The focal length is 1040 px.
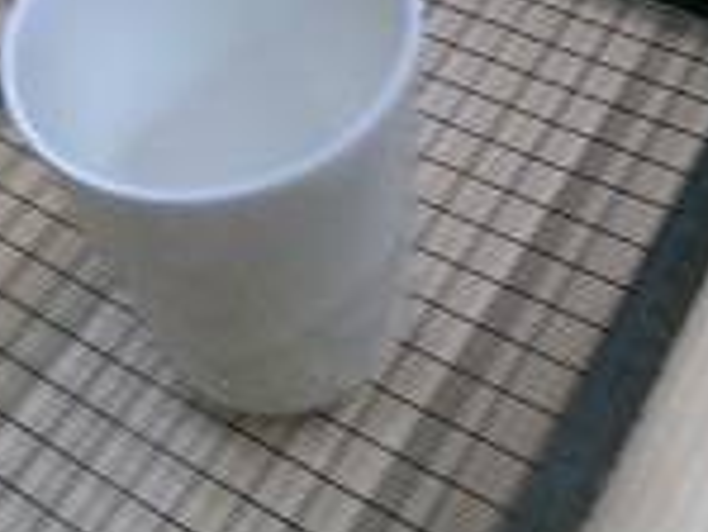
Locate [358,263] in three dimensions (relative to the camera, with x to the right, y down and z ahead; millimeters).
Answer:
(1, -1, 195)

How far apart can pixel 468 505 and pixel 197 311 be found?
0.086 meters

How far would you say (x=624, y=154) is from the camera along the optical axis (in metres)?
0.285

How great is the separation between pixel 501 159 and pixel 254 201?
14.1 centimetres

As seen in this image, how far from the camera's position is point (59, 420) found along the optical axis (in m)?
0.257

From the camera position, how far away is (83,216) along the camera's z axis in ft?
0.579

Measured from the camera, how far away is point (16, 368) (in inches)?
10.43

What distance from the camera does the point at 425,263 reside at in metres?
0.274

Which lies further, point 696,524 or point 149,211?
point 696,524

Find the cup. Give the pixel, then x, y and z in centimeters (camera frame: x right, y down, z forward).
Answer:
(230, 140), at (-3.0, -3.0, 24.6)

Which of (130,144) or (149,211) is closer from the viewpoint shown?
(149,211)

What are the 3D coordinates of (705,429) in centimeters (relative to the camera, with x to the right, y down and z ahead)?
(8.3, 3.8, 24.8)

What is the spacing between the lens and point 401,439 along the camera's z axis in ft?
0.818

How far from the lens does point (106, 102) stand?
21.3cm

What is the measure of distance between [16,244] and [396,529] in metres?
0.131

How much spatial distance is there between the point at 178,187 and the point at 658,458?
0.424ft

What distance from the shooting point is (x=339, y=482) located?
0.803 ft

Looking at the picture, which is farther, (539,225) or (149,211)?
(539,225)
